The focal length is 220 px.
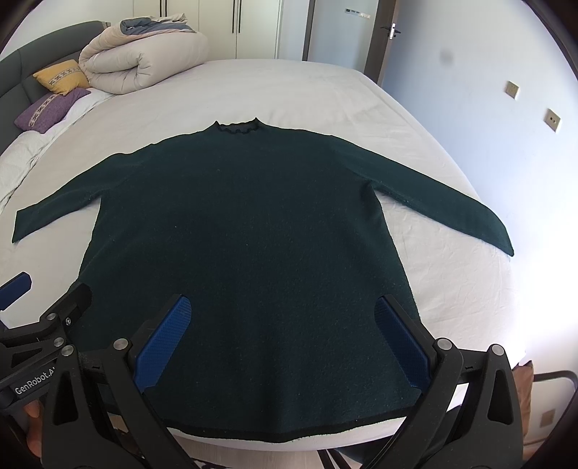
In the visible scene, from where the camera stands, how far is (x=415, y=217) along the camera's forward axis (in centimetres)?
27.4

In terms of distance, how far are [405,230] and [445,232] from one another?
0.077 meters

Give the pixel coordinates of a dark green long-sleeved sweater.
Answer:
[246, 223]

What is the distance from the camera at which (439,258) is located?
0.237 meters

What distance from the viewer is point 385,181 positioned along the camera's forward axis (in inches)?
11.48

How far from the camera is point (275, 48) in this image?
159.5cm

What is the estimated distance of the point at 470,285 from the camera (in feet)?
0.704

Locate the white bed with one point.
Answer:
(274, 90)

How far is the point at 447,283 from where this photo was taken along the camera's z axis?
0.709ft

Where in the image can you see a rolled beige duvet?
(144,61)

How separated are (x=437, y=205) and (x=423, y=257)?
0.106 metres

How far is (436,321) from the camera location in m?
0.188

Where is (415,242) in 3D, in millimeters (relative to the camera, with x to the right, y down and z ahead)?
(165, 7, 248)

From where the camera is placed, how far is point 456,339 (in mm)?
175

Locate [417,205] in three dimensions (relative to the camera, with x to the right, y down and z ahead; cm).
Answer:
(19.0, -4.5, 27.7)
